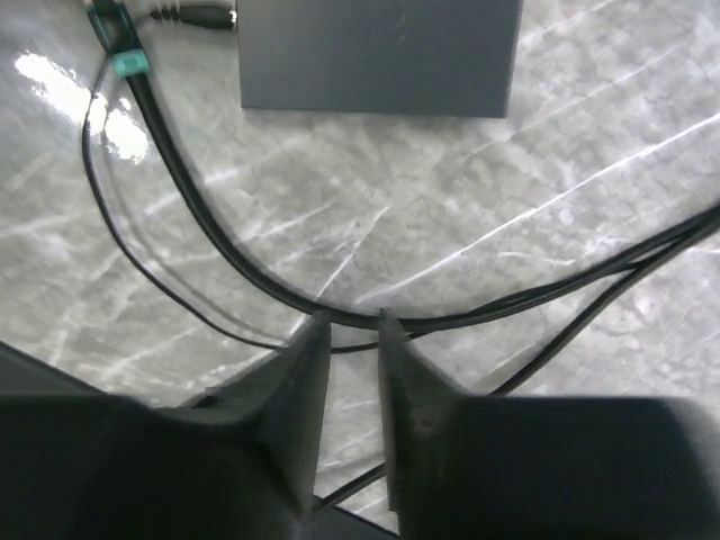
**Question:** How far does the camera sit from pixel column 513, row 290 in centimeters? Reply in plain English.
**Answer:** 23cm, roughly.

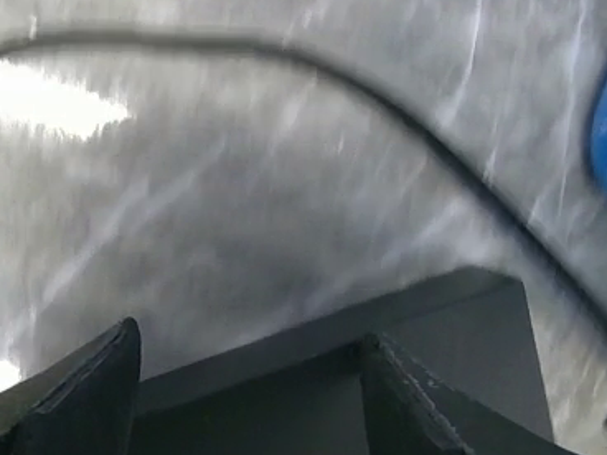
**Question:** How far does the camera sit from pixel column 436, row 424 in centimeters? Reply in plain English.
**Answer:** 9cm, roughly.

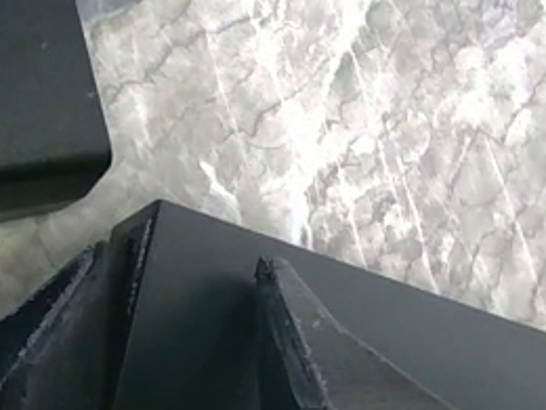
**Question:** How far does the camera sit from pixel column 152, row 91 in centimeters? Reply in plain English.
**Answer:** 18cm, roughly.

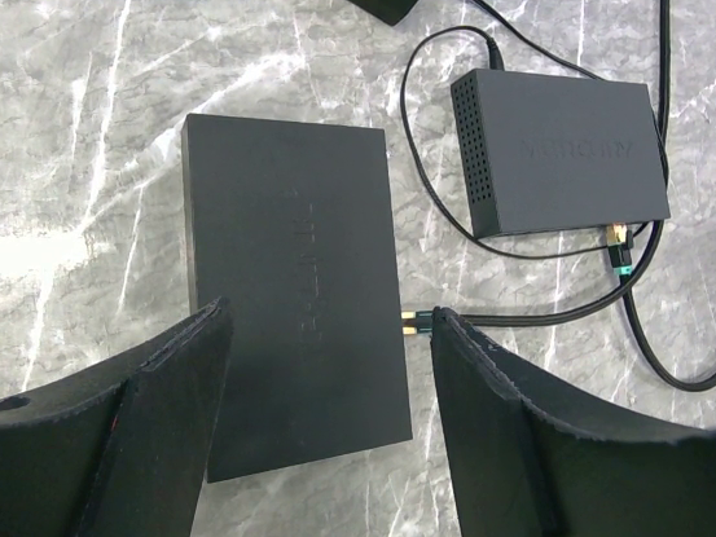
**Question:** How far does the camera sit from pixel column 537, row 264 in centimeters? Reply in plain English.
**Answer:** 33cm, roughly.

